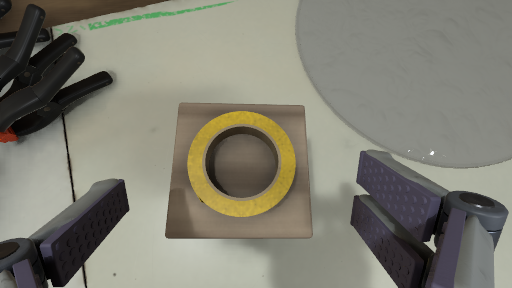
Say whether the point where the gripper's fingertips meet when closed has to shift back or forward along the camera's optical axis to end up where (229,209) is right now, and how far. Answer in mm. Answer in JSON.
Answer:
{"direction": "forward", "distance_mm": 36}

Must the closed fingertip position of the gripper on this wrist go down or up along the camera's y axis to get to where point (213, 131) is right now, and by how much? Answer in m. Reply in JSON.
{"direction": "up", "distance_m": 0.035}

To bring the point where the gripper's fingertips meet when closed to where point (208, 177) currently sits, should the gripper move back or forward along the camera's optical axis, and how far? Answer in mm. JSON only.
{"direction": "forward", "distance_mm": 42}

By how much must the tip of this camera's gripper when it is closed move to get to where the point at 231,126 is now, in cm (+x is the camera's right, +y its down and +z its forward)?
(-1.2, -3.8, 5.4)

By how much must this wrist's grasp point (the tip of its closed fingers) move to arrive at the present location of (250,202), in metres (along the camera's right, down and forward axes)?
(0.003, 0.015, 0.038)

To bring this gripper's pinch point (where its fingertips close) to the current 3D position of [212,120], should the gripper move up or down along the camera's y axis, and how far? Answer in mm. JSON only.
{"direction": "up", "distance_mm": 43}

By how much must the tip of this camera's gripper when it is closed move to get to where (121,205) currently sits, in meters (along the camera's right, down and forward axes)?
(-0.060, 0.005, -0.009)

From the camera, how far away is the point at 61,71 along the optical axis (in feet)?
0.954

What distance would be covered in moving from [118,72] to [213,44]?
0.490 feet

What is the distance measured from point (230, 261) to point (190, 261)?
0.158ft

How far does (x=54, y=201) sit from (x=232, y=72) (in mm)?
292

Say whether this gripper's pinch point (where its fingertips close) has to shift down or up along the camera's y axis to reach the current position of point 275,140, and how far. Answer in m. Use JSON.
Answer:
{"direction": "up", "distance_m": 0.028}

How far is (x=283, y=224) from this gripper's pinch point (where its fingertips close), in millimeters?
68

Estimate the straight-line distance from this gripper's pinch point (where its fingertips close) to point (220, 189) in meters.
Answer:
0.061

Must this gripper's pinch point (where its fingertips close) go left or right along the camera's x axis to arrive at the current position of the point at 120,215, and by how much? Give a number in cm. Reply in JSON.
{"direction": "left", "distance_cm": 6.0}

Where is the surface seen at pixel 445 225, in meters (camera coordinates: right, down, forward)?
(0.053, 0.023, 0.067)

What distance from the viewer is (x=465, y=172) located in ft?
1.109

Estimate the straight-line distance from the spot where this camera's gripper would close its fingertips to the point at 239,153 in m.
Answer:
0.069

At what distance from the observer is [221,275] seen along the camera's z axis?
28.6 centimetres

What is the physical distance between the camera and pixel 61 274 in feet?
0.265
